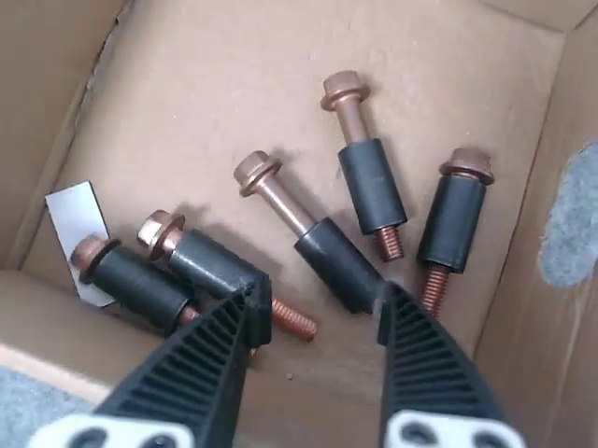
(1) Based on this photo, what's the distance between the spot at pixel 170,359 and the spot at pixel 362,180?
A) 95 millimeters B) 47 millimeters C) 23 millimeters
Solution: A
(2) Of the spot at pixel 265,215 and the spot at pixel 170,359, which has the smaller depth?
A) the spot at pixel 265,215 B) the spot at pixel 170,359
Solution: B
(3) What's the depth of the spot at pixel 189,308 in this frame?
A) 289 millimeters B) 1006 millimeters C) 539 millimeters D) 155 millimeters
Solution: D
(4) Checking: how far is the spot at pixel 396,244 from my camera right now?
A) 49 millimeters B) 161 millimeters C) 88 millimeters D) 292 millimeters
Solution: B
(5) What is the depth value of the spot at pixel 362,180?
A) 300 millimeters B) 159 millimeters
Solution: B
(6) Next, the distance between the spot at pixel 538,350 and the spot at pixel 265,215.
A) 54 millimeters B) 107 millimeters
Solution: B
(7) The spot at pixel 538,350 and the spot at pixel 454,329: which is further from the camera?
A) the spot at pixel 538,350 B) the spot at pixel 454,329
Solution: B
